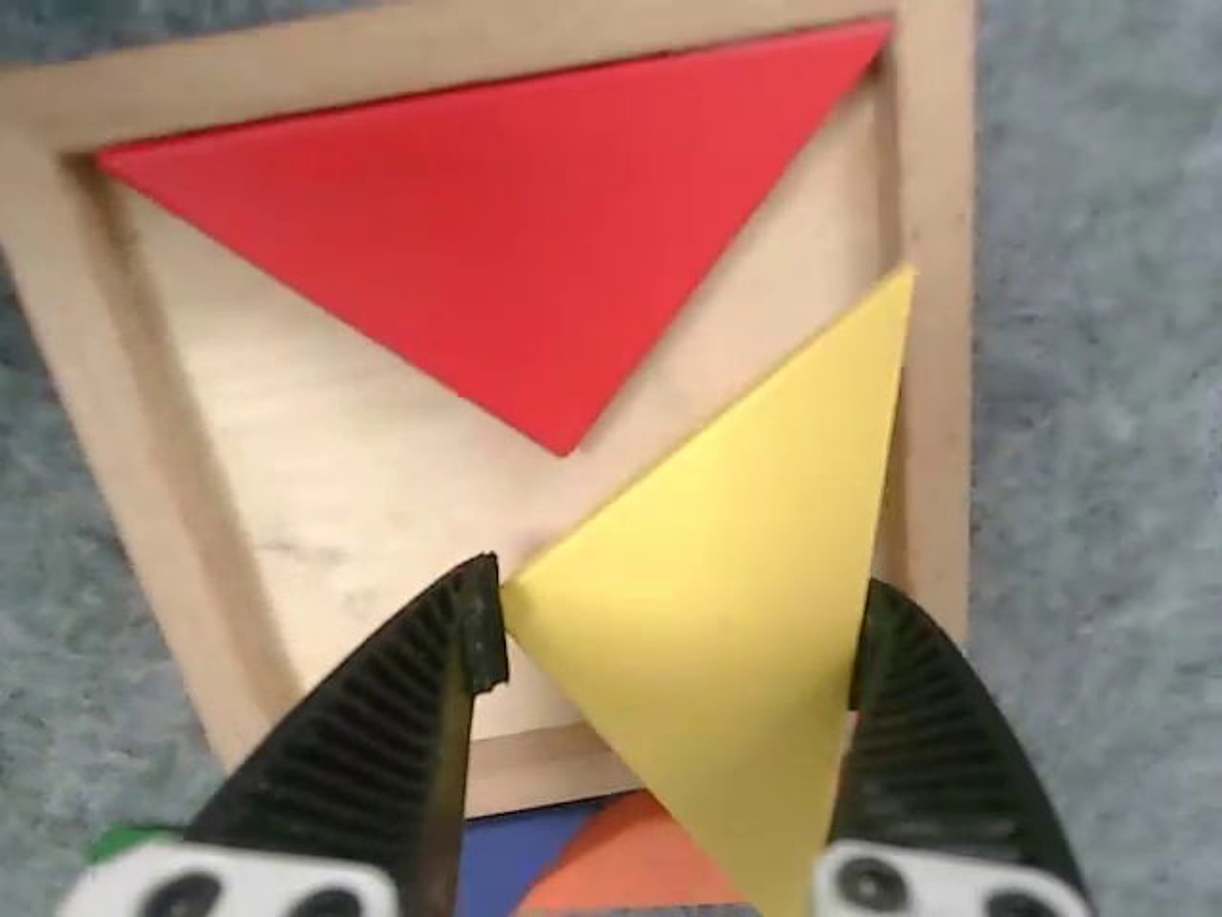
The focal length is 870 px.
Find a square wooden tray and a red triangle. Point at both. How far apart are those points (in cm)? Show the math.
Square wooden tray: at (936, 287), depth ≈ 13.1 cm
Red triangle: at (518, 230), depth ≈ 11.8 cm
Offset in the image plane ≈ 6.2 cm
Depth offset = 13.1 - 11.8 = 1.3 cm
Total distance = √(offset in the image plane² + depth offset²) = √(6.2² + 1.3²) = 6.3 cm
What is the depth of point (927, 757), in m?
0.090
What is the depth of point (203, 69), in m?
0.106
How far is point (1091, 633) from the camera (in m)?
0.169
